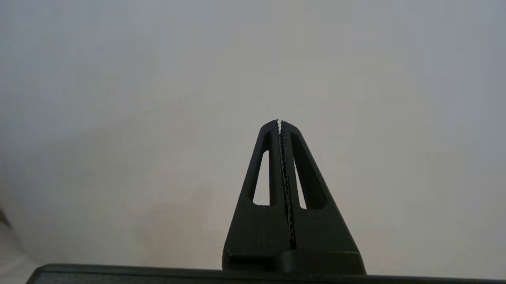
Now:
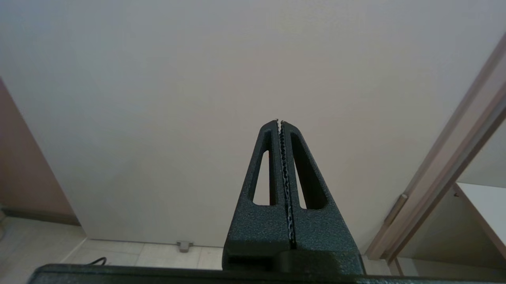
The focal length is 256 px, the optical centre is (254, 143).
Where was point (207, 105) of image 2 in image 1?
[185, 234]
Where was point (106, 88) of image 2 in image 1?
[69, 170]
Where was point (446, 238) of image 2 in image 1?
out of view
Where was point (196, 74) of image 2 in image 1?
[181, 207]
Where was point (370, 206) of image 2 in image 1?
out of view
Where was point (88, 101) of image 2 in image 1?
[46, 171]
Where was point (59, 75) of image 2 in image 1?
[15, 137]
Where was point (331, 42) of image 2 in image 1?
[366, 257]
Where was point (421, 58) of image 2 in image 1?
out of view
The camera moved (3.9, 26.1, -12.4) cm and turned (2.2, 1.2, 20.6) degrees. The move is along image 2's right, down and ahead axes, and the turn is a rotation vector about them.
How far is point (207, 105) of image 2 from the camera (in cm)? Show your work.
In image 1: (185, 234)
Lens distortion: small
Corrected for the turn = (185, 234) rotated by (-2.2, -1.2, -20.6) degrees = (217, 265)
Shift in y = 265 − 105 = 160 px
Pixels from centre = 265 − 143 = 122 px
Depth = (focal length × move down − pixels from centre × move ahead) ÷ shift = (256 × 26.1 − 122 × (-12.4)) ÷ 160 = (6681.6 − (-1512.8)) ÷ 160 = 8194.4 ÷ 160 = 51.2 cm
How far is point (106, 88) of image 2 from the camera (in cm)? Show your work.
In image 1: (69, 170)
Lens distortion: small
Corrected for the turn = (69, 170) rotated by (-2.2, -1.2, -20.6) degrees = (83, 246)
Shift in y = 246 − 88 = 158 px
Pixels from centre = 246 − 143 = 103 px
Depth = (focal length × move down − pixels from centre × move ahead) ÷ shift = (256 × 26.1 − 103 × (-12.4)) ÷ 158 = (6681.6 − (-1277.2)) ÷ 158 = 7958.8 ÷ 158 = 50.4 cm
